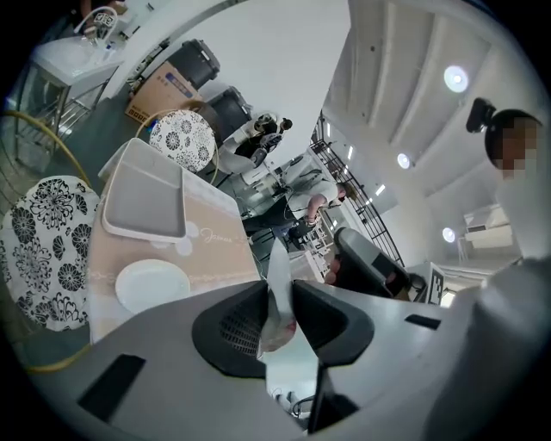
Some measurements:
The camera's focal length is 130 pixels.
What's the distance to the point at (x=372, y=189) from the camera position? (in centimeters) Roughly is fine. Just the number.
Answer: 551
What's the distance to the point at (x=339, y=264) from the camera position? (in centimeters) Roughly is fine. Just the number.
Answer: 14
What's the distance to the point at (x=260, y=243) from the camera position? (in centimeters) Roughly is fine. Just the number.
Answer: 249
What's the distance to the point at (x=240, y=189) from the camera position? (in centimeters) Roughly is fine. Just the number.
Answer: 308
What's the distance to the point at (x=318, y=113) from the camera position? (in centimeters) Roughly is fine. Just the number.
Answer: 286
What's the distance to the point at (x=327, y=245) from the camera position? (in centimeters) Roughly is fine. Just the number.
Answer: 543
